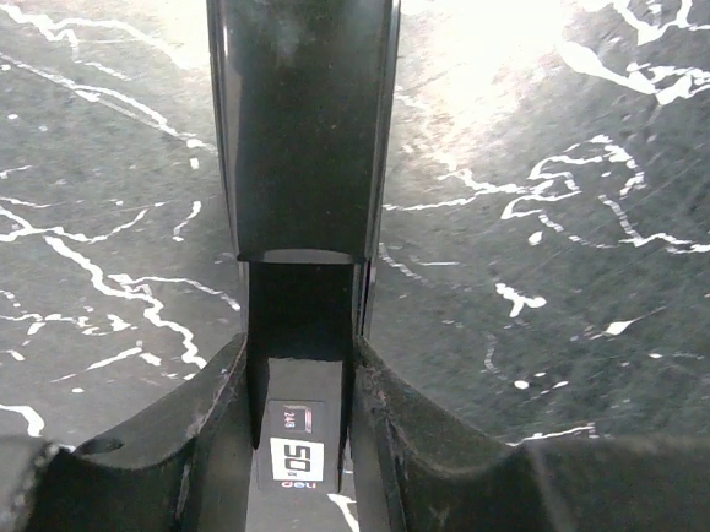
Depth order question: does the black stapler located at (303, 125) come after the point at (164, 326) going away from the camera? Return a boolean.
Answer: False
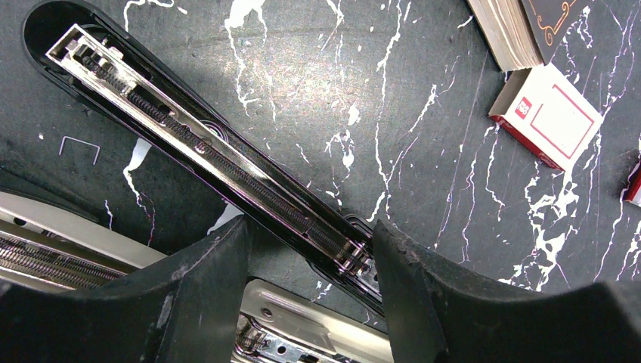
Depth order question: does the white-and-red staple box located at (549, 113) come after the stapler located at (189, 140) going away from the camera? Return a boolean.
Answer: True
